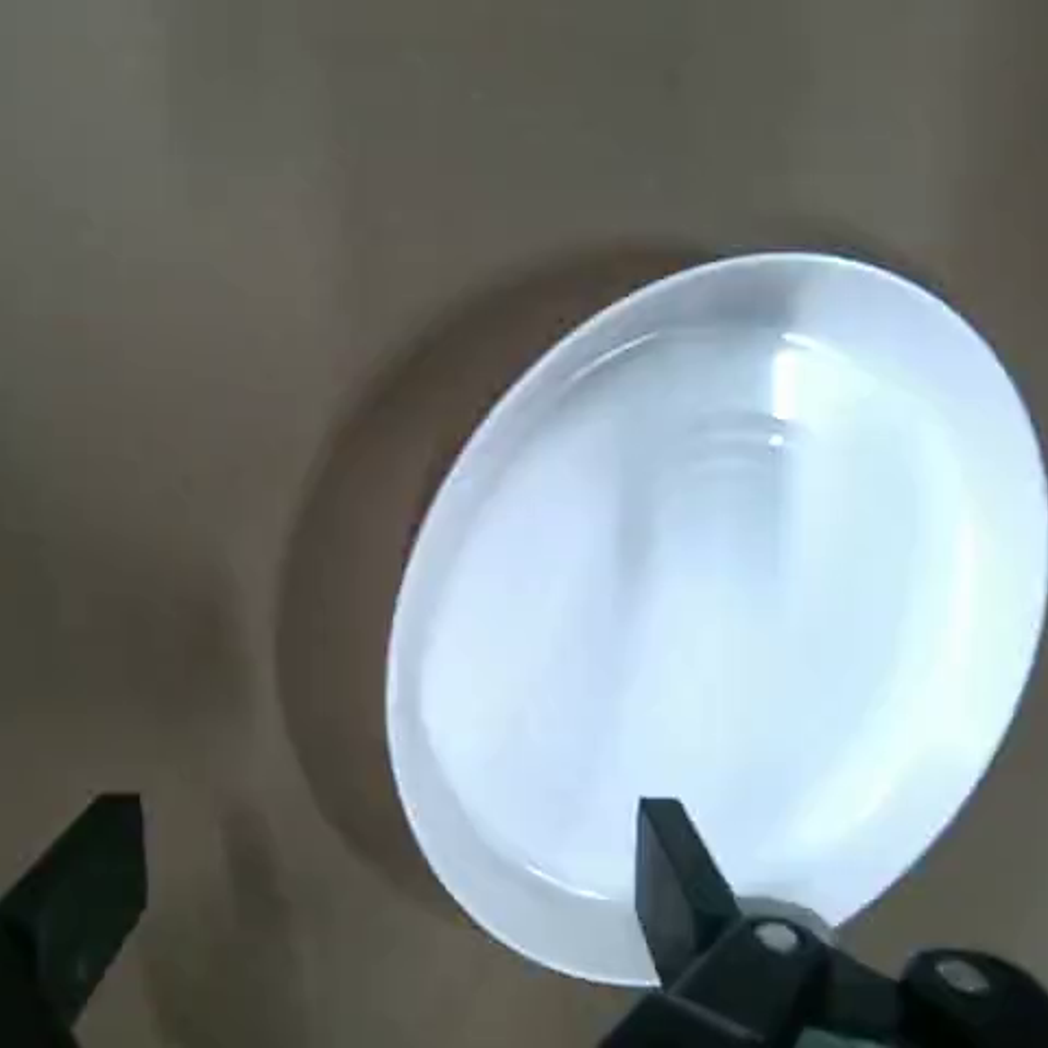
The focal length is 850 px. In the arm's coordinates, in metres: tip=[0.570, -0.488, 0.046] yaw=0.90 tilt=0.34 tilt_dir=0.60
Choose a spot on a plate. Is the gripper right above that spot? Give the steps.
Plate: at (725, 573)
Going straight down, the gripper lands at: (347, 715)
Error right in the image ~ 0.100 m
Error up in the image ~ 0.026 m
Image right, in the arm's axes = (cos(yaw), sin(yaw)) = (cos(0.90), sin(0.90)) = (0.622, 0.783)
Image up, in the arm's axes = (-sin(yaw), cos(yaw)) = (-0.783, 0.622)
Move = error right * image right + error up * image up = 0.100 * (0.622, 0.783) + 0.026 * (-0.783, 0.622) = (0.042, 0.094) m
Goal = tip + move = (0.570, -0.488) + (0.042, 0.094) = (0.612, -0.394) m
Length of the move = sqrt(0.042**2 + 0.094**2) = 0.103 m
Lined up (within 0.02 m)? 0.103 >= 0.02, so no
